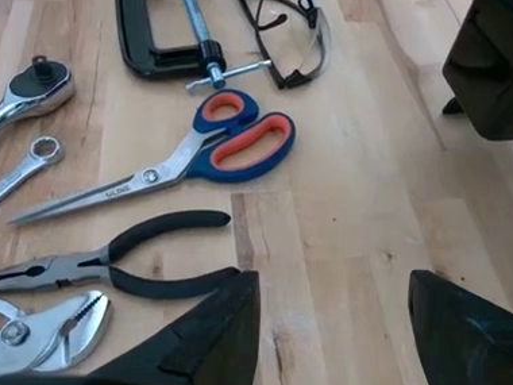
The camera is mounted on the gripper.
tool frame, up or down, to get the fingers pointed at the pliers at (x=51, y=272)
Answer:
Go down.
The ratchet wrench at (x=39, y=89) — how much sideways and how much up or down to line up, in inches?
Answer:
Approximately 7.7 inches left and 1.1 inches up.
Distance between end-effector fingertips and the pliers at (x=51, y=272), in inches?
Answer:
approx 8.1 inches
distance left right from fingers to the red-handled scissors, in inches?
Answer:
Approximately 2.6 inches left.
